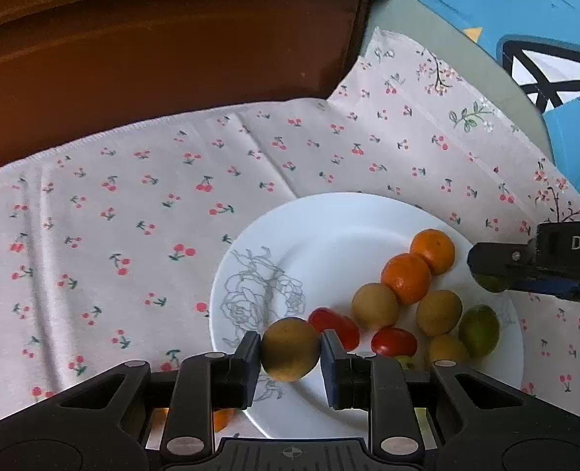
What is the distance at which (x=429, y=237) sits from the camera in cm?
23.8

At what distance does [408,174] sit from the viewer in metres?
0.333

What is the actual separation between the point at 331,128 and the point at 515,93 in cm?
18.8

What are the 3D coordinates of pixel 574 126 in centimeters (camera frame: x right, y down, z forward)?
(20.8, -8.3, 20.0)

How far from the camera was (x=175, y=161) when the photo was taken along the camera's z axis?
29.5 centimetres

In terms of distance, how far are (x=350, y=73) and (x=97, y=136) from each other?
0.269m

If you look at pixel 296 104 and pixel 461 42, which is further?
pixel 296 104

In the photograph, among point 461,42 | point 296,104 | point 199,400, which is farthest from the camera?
point 296,104

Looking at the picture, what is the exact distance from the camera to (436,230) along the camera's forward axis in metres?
0.243

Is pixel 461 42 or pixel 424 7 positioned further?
pixel 424 7

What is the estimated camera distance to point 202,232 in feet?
0.827

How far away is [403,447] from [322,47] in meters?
0.382

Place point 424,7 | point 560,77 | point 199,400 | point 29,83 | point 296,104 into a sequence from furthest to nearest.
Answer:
point 296,104
point 424,7
point 29,83
point 560,77
point 199,400

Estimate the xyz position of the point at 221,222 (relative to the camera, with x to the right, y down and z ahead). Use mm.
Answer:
(-50, -9, 261)

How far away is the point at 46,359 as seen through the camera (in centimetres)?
17.1

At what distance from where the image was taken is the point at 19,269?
0.205m

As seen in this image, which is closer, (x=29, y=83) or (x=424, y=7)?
(x=29, y=83)

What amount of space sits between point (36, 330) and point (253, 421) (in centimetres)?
14.5

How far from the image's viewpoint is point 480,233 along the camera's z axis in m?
0.292

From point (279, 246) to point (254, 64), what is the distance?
20.3 centimetres

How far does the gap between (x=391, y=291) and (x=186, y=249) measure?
0.445ft

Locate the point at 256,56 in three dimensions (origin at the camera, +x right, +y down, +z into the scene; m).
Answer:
(-0.033, -0.177, 0.330)

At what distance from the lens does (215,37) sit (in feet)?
0.965
